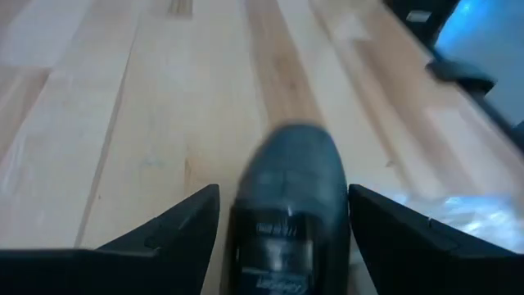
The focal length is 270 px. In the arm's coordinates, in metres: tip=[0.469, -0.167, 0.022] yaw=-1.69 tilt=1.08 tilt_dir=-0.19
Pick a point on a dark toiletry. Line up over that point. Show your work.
Dark toiletry: pixel (291, 184)
Where the gripper would land: (288, 196)
Error right in the picture ≈ -0.002 m
Error up in the picture ≈ -0.005 m (measured in the arm's xy plane; from this camera angle, the point appears above the landing spot)
Picture right, in the arm's axes = (cos(yaw), sin(yaw)) = (cos(-1.69), sin(-1.69)) = (-0.119, -0.993)
Picture up, in the arm's axes = (-sin(yaw), cos(yaw)) = (0.993, -0.119)
Move = error right × picture right + error up × picture up = -0.002 × (-0.119, -0.993) + (-0.005) × (0.993, -0.119) = (-0.005, 0.003) m
Goal = tip + move = (0.469, -0.167) + (-0.005, 0.003) = (0.464, -0.164) m
Distance to move = √((-0.005)² + 0.003²) = 0.006 m
Lined up before the move (within 0.02 m)? 0.006 < 0.02, so yes
